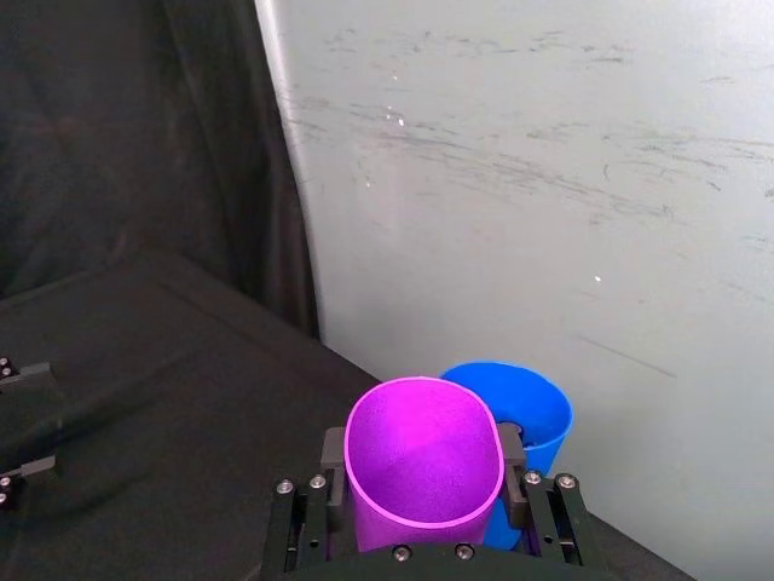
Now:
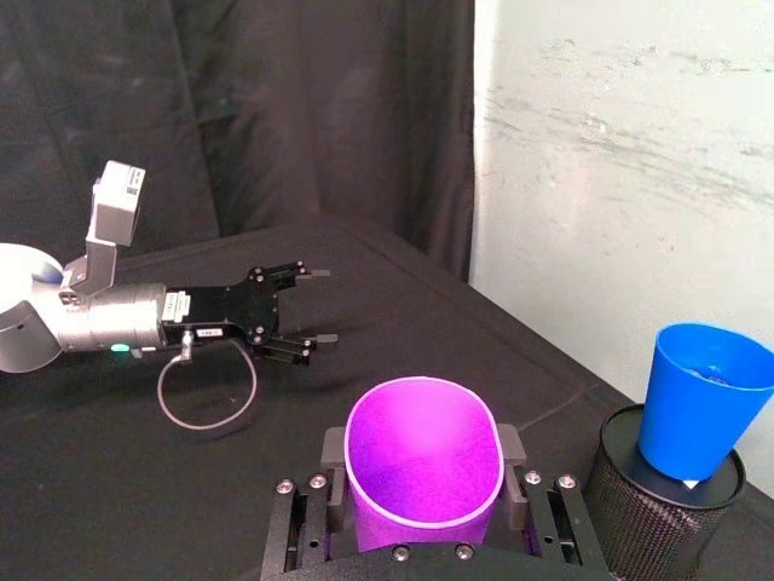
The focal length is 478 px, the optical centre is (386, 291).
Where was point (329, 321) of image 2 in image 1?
[104, 404]
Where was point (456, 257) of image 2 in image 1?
[292, 273]
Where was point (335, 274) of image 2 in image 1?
[121, 337]
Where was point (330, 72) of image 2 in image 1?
[77, 87]
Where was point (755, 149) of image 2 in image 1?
[539, 131]
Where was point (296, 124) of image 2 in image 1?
[47, 155]
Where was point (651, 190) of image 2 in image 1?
[457, 182]
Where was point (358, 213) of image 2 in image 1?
[161, 247]
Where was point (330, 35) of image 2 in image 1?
[63, 42]
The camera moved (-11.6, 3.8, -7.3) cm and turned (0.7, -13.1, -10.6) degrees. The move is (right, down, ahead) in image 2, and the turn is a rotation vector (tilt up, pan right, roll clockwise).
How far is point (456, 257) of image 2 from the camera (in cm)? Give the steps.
In image 1: (292, 273)
Lens distortion: small
Corrected for the turn = (292, 273) rotated by (-0.7, 13.1, 10.6) degrees = (406, 272)
Disparity in x = 406 - 456 = -50 px
Pixels from centre = 406 - 386 = 20 px
Depth = (focal length * move right - pixels from centre * move ahead) / disparity = (478 * (-11.6) - 20 * (-7.3)) / (-50) = (-5544.8 - (-146)) / (-50) = -5398.8 / (-50) = 108.0 cm
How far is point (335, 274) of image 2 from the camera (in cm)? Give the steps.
In image 1: (121, 337)
Lens distortion: small
Corrected for the turn = (121, 337) rotated by (-0.7, 13.1, 10.6) degrees = (245, 303)
Disparity in x = 245 - 335 = -90 px
Pixels from centre = 245 - 386 = -141 px
Depth = (focal length * move right - pixels from centre * move ahead) / disparity = (478 * (-11.6) - (-141) * (-7.3)) / (-90) = (-5544.8 - 1029.3) / (-90) = -6574.1 / (-90) = 73.0 cm
